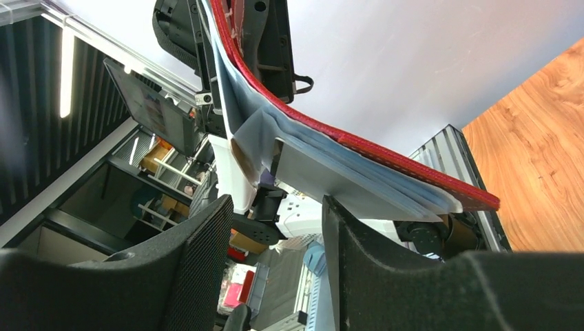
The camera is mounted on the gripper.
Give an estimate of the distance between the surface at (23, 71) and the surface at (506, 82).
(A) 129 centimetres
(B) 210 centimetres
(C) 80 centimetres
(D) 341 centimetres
(D)
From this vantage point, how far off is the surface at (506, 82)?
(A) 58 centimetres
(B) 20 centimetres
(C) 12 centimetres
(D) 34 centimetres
(A)
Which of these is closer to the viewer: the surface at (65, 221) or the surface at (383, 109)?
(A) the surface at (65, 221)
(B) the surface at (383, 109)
(B)
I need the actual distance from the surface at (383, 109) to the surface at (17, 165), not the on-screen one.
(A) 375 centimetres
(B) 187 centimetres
(A)
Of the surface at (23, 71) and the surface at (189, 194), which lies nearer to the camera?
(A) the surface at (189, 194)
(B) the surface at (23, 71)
(B)
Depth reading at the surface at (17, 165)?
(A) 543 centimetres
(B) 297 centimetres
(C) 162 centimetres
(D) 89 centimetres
(B)
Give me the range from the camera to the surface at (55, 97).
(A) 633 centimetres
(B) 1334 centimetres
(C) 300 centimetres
(C)
